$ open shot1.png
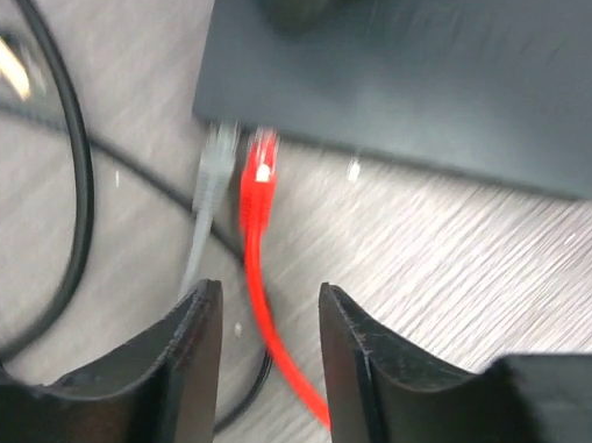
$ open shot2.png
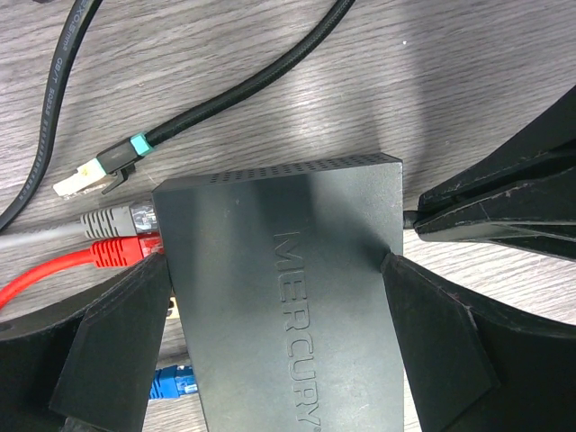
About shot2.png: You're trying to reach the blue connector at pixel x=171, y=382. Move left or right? left
